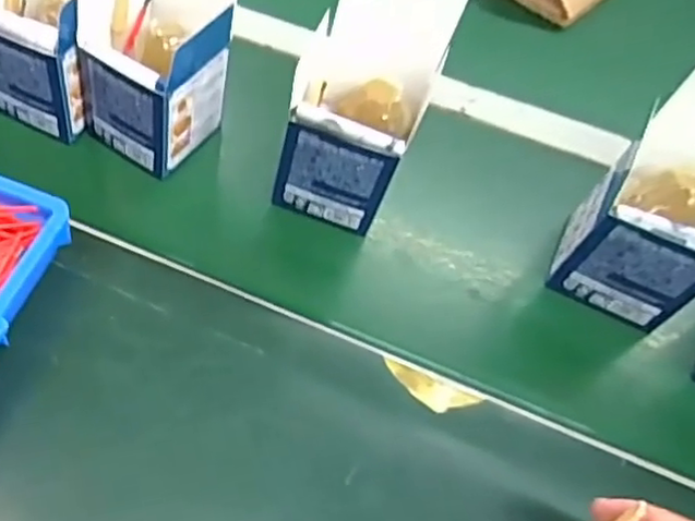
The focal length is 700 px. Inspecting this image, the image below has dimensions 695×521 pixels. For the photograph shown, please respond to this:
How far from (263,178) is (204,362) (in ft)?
0.582

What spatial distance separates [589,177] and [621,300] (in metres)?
0.095

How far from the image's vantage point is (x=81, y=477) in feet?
1.428

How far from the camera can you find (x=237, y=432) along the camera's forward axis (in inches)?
18.40

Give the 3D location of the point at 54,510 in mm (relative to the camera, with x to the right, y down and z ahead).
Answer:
(-190, 164, 420)

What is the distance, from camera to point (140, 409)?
46.2 centimetres

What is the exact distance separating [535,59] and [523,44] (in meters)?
0.024

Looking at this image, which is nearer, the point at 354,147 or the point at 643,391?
the point at 354,147

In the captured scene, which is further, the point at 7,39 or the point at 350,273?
the point at 350,273

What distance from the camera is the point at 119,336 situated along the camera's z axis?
1.545ft

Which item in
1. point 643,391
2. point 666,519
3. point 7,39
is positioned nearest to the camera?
point 666,519

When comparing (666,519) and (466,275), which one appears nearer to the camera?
(666,519)

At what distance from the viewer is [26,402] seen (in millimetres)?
433

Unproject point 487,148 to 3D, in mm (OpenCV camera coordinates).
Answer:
(112, -93, 640)

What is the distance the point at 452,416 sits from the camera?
19.45 inches

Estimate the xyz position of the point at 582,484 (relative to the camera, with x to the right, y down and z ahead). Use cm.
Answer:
(14.5, 14.4, 48.2)

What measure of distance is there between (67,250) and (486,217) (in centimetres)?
35.8

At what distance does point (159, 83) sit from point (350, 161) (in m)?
0.146

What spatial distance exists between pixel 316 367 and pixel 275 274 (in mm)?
126

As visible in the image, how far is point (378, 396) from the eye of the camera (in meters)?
0.489

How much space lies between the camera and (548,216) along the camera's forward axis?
608mm

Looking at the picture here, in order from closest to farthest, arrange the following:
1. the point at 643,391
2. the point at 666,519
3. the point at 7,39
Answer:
the point at 666,519 → the point at 7,39 → the point at 643,391

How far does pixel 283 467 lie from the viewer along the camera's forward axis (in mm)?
463
